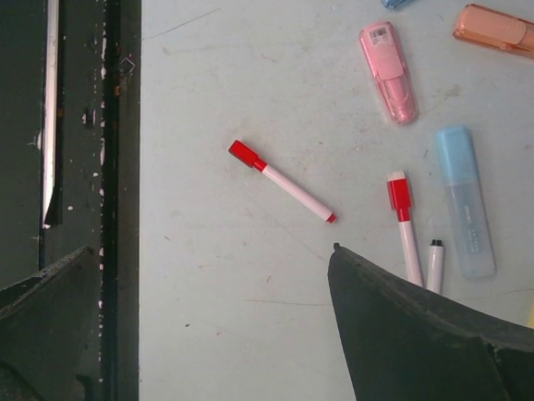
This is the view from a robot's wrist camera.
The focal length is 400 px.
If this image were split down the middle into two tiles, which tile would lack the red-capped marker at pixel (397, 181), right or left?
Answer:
left
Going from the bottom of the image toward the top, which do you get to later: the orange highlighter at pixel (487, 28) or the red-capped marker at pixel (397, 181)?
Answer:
the orange highlighter
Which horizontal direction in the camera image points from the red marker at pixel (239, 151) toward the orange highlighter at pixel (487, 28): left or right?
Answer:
right
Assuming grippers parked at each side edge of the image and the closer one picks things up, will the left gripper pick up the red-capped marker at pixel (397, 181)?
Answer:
no
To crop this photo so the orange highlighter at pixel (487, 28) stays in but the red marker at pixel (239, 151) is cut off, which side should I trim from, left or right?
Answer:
left
